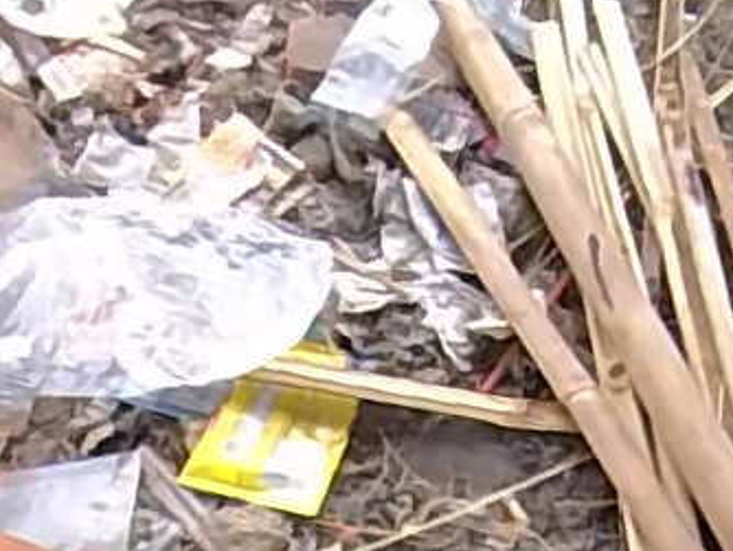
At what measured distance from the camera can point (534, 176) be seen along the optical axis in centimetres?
99.6

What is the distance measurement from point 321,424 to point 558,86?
0.415m

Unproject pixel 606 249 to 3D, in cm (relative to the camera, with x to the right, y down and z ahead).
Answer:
(18.7, -2.0, 93.6)

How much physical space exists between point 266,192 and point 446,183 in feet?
0.498

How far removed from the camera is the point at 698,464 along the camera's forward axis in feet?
2.709

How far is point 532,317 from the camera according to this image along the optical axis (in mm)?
936

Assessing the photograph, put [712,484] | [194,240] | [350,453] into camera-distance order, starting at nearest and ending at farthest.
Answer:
[712,484] < [350,453] < [194,240]

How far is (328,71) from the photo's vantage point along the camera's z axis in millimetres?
1100

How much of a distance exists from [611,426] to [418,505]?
15.0 centimetres

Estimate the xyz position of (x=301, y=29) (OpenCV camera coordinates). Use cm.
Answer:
(-5.9, -22.6, 114.5)

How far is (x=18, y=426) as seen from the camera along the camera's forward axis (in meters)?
0.882

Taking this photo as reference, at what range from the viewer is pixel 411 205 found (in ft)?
3.370

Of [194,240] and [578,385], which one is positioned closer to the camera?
[578,385]

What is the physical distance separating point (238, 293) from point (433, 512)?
9.20 inches

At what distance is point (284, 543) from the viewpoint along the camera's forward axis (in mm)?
834

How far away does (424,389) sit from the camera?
2.974 feet

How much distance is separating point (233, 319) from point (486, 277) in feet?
0.657

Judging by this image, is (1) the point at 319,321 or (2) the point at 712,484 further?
(1) the point at 319,321

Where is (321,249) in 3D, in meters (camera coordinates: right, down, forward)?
(-0.035, -0.021, 0.986)

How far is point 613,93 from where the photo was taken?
1.073m

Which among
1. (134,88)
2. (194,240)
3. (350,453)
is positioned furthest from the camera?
(134,88)

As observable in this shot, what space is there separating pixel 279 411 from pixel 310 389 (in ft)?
0.092

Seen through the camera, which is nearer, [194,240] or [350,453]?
[350,453]
